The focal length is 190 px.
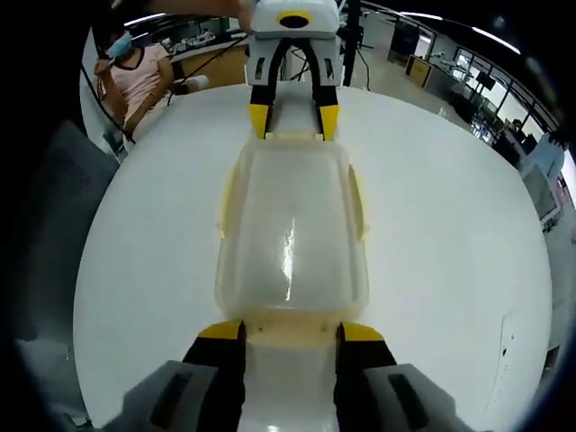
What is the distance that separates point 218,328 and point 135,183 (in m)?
0.218

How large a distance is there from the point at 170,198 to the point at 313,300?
0.555ft

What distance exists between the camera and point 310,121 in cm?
22.5

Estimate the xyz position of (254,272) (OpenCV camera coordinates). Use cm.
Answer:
(-2.4, 2.8, 12.6)

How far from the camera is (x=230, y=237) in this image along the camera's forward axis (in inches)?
5.57

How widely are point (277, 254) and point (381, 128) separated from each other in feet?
0.803

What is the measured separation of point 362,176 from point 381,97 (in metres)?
0.277

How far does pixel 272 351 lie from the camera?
4.28 inches

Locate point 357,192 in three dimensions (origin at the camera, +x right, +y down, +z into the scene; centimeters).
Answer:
(6.1, -3.4, 15.9)

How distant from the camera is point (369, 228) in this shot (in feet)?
0.504

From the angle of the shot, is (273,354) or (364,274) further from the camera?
(364,274)

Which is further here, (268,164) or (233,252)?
(268,164)

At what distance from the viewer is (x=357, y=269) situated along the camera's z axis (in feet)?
0.448

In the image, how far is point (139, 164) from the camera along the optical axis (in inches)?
7.75

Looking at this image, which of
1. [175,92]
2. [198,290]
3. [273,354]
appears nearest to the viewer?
[273,354]

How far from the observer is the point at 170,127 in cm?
23.3

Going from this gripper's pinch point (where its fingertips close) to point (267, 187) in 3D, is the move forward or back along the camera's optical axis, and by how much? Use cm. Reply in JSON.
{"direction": "forward", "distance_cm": 2.9}

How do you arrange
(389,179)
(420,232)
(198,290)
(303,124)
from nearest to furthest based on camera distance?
(198,290)
(420,232)
(389,179)
(303,124)

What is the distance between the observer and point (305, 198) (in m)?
0.152

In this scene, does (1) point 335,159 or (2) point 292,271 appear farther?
(1) point 335,159

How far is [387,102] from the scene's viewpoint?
283 mm

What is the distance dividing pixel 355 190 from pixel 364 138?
0.358 ft

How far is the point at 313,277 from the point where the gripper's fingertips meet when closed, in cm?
2.3

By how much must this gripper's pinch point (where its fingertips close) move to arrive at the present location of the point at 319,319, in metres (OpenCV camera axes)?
(0.009, 0.003, -0.014)

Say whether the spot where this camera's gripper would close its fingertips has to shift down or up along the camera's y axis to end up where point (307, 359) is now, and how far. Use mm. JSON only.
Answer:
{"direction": "down", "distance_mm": 35}

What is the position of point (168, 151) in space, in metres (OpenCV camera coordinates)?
(-0.164, -0.108, 0.203)

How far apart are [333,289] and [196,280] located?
0.105 m
